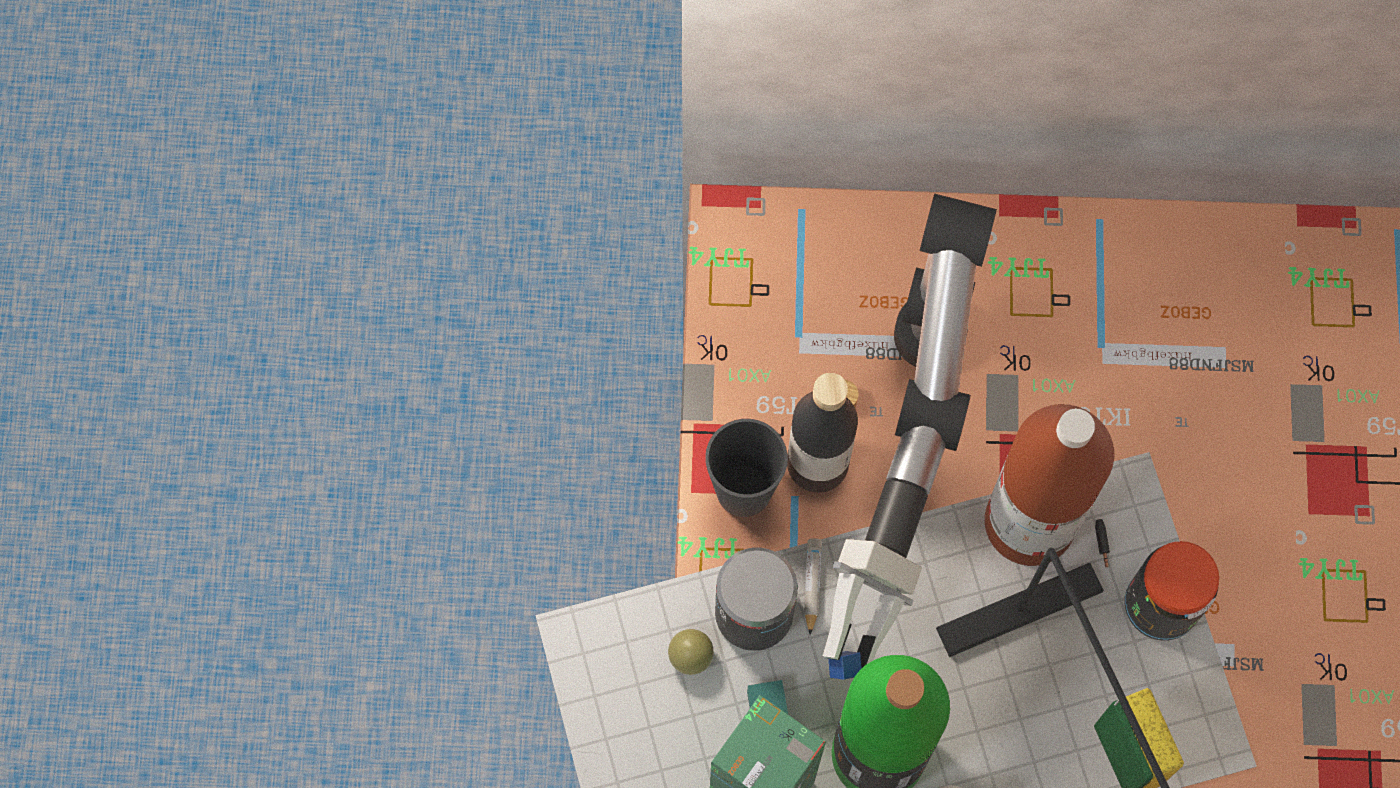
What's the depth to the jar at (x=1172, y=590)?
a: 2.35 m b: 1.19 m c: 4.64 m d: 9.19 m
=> a: 2.35 m
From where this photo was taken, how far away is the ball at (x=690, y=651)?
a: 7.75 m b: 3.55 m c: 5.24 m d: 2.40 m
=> d: 2.40 m
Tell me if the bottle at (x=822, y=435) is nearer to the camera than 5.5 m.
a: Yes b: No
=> a: Yes
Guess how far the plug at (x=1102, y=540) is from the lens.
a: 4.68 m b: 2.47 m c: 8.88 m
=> b: 2.47 m
